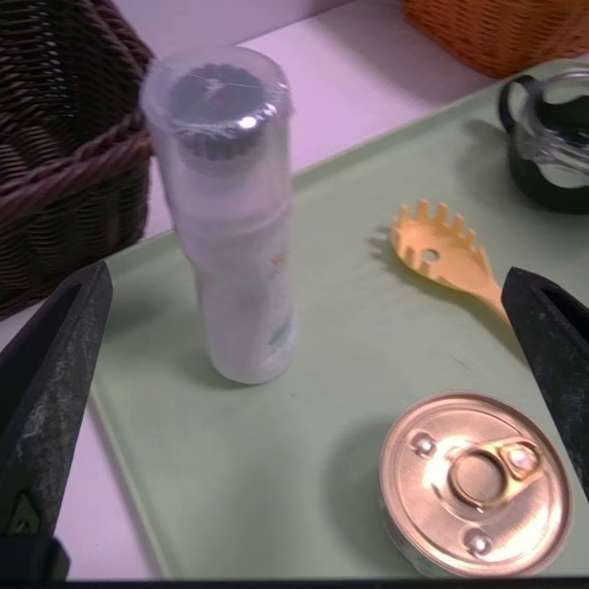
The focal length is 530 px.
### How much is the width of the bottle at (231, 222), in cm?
Roughly 3.8 centimetres.

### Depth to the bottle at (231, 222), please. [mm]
Roughly 157 millimetres.

